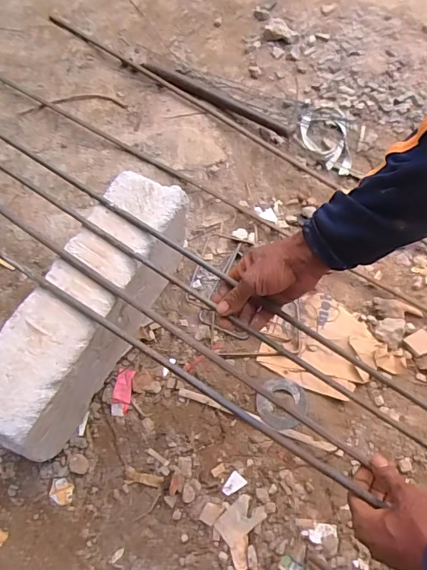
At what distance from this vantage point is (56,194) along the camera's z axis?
82.0cm

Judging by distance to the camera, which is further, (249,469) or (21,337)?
(249,469)

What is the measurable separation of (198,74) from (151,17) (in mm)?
198

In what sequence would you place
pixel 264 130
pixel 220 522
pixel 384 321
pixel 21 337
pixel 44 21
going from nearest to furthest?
pixel 21 337 < pixel 220 522 < pixel 384 321 < pixel 264 130 < pixel 44 21

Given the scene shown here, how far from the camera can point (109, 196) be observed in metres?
0.583

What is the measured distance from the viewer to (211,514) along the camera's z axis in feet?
1.993

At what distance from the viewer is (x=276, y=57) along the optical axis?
957mm

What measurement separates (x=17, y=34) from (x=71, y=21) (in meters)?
0.120

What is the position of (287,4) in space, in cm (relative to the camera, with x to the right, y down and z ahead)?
(17.1, -64.5, 100.7)

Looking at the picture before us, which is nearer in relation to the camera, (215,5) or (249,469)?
(249,469)

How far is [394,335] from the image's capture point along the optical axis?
0.692 metres

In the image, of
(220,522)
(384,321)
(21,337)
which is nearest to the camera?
(21,337)

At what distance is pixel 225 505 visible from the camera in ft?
2.016

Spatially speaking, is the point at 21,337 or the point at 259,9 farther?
the point at 259,9

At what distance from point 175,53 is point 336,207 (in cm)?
69.6

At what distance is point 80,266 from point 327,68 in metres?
0.728

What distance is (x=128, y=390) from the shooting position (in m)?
0.684

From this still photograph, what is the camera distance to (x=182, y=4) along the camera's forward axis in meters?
1.003

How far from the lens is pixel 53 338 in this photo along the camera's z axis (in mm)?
509

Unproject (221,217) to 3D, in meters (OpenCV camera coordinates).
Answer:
(0.015, -0.124, 0.804)

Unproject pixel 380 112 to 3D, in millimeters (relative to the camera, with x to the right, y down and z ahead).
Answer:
(346, -357, 909)

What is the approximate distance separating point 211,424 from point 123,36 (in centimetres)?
83.6

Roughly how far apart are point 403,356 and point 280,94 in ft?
1.887
